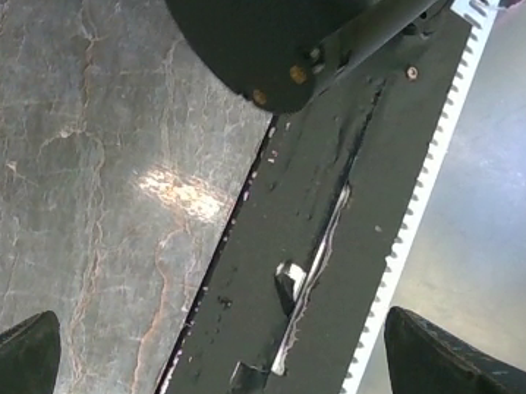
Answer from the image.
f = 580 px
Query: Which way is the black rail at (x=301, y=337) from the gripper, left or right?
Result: Right
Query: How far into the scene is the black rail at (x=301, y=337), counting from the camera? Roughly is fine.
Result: 37 cm
